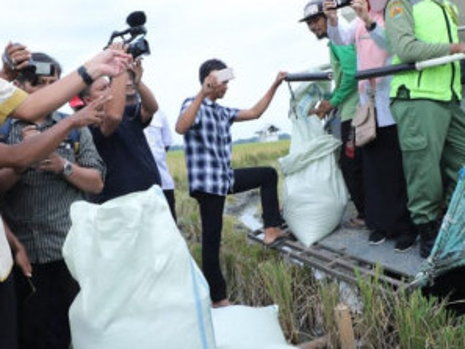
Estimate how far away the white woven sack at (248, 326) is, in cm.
308.4
